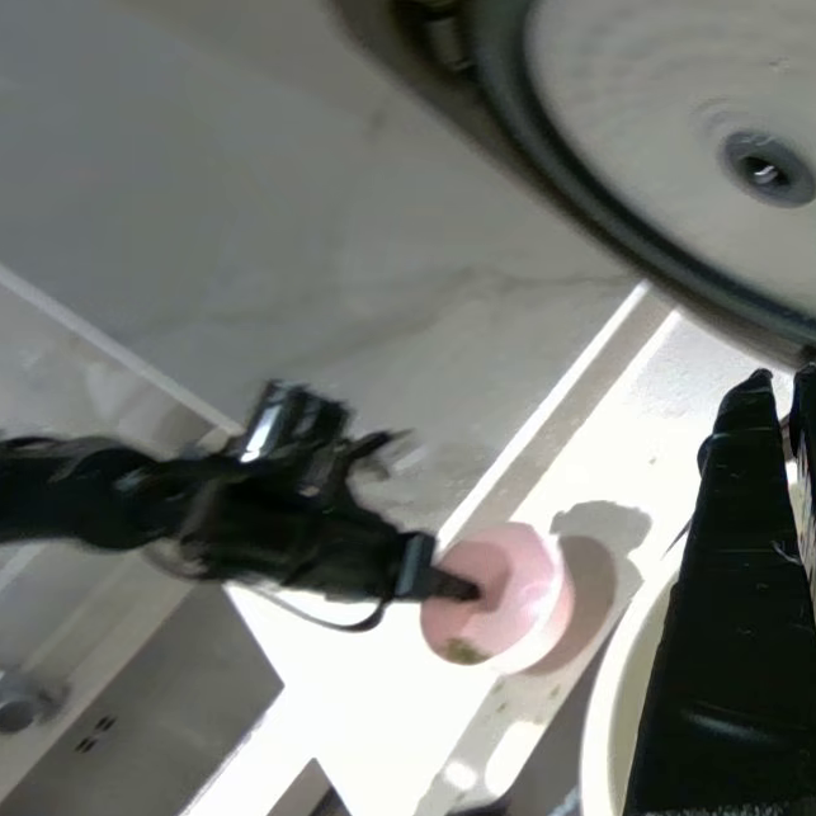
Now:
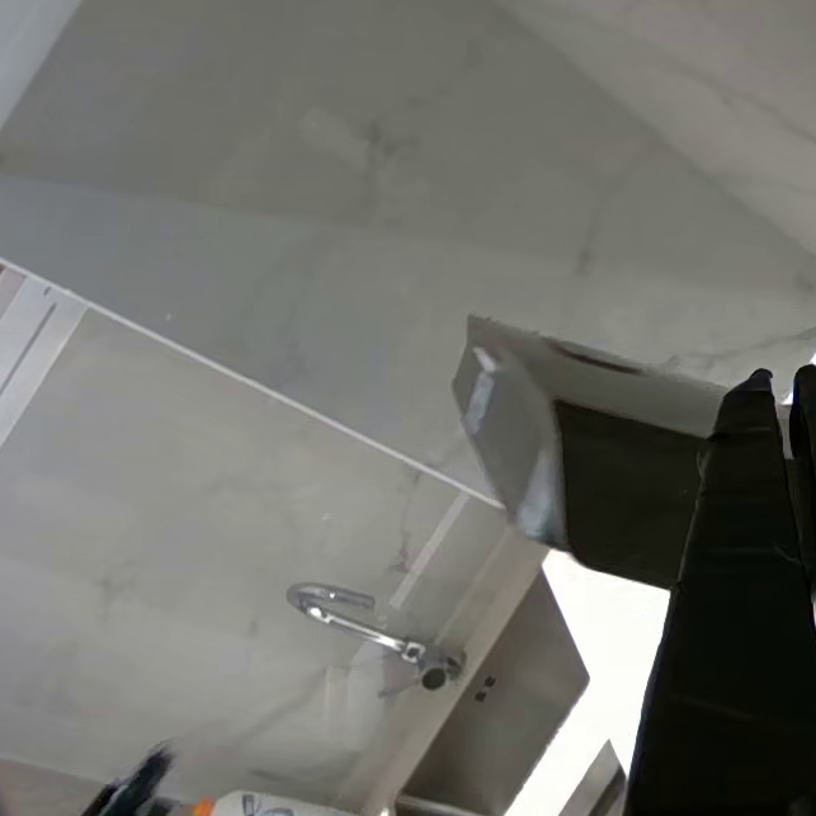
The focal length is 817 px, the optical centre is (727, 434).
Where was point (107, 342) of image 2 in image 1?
out of view
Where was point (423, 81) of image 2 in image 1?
out of view
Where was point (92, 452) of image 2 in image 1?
out of view
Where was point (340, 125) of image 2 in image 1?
out of view
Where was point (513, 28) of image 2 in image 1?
out of view
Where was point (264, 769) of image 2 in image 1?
out of view
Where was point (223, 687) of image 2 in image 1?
out of view
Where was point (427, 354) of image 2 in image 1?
[134, 194]
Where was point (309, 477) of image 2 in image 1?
out of view
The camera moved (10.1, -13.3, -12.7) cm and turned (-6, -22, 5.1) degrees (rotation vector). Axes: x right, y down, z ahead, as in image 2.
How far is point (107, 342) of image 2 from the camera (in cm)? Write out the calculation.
Same point in image 1: out of view, so can't triangulate
Depth by eye ≈ 113.6 cm
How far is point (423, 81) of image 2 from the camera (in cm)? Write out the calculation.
Same point in image 1: out of view, so can't triangulate
Depth by eye ≈ 74.3 cm
